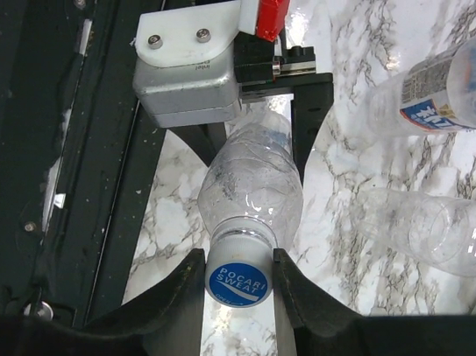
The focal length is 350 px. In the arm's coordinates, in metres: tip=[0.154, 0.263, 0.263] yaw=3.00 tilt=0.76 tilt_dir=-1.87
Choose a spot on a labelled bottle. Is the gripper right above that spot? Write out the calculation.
Labelled bottle: at (472, 87)
Spot straight below the gripper: (239, 257)
Gap right in the image ≈ 0.184 m
Gap up in the image ≈ 0.098 m
Image right, in the arm's axes = (cos(yaw), sin(yaw)) = (cos(3.00), sin(3.00)) = (-0.990, 0.141)
Image up, in the arm's axes = (-sin(yaw), cos(yaw)) = (-0.141, -0.990)
Move = gap right × image right + gap up × image up = 0.184 × (-0.990, 0.141) + 0.098 × (-0.141, -0.990) = (-0.196, -0.071) m
Goal = tip + move = (0.154, 0.263) + (-0.196, -0.071) = (-0.042, 0.192) m
Length of the move = √((-0.196)² + (-0.071)²) = 0.208 m
Lined up (within 0.02 m)? 0.208 ≥ 0.02, so no
